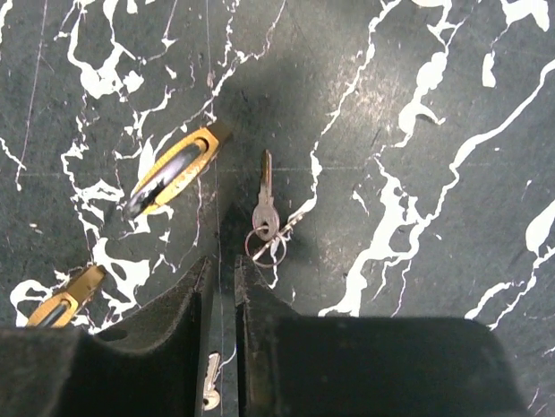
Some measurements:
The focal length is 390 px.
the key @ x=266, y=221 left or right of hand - Right.
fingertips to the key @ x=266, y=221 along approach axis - 2.0 cm.
